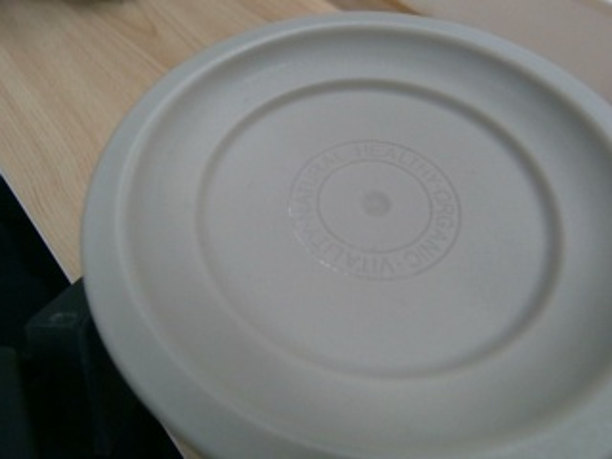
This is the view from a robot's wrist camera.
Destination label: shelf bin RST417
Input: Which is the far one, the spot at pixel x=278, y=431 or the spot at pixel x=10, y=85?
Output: the spot at pixel x=10, y=85
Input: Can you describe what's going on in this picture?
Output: A pale grey, round plate or lid fills most of the view, with a ring of raised lettering around its centre. It sits over a light wood-grain surface, and there are dark, black shapes at the lower left. The picture is a little blurry and dim.
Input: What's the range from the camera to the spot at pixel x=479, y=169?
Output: ~83 mm
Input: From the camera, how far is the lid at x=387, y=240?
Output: ~77 mm
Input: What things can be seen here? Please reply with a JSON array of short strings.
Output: ["pale grey round plate or lid", "light wood-grain surface", "black object at the lower left"]
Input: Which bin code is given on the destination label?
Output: RST417
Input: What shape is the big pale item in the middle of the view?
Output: It is round, like a disc.
